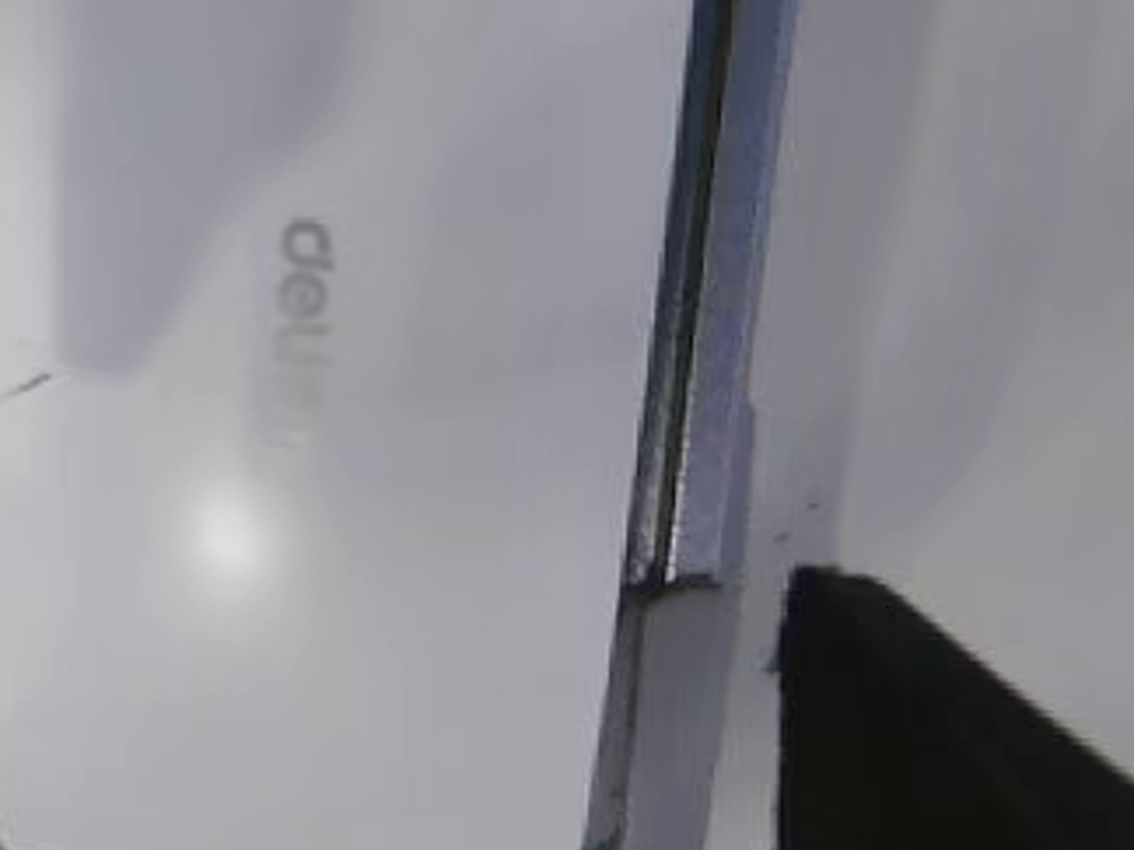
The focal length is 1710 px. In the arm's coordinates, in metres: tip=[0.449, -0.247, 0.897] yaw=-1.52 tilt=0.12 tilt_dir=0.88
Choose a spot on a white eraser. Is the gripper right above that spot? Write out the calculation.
White eraser: at (323, 222)
Where the gripper would land: (374, 470)
Offset right in the image ≈ -0.005 m
Offset up in the image ≈ 0.023 m
Image right, in the arm's axes = (cos(yaw), sin(yaw)) = (cos(-1.52), sin(-1.52)) = (0.051, -0.999)
Image up, in the arm's axes = (-sin(yaw), cos(yaw)) = (0.999, 0.051)
Move = offset right × image right + offset up × image up = -0.005 × (0.051, -0.999) + 0.023 × (0.999, 0.051) = (0.023, 0.006) m
Goal = tip + move = (0.449, -0.247) + (0.023, 0.006) = (0.472, -0.241) m
Length of the move = √(0.023² + 0.006²) = 0.024 m
Lined up (within 0.02 m)? 0.024 ≥ 0.02, so no
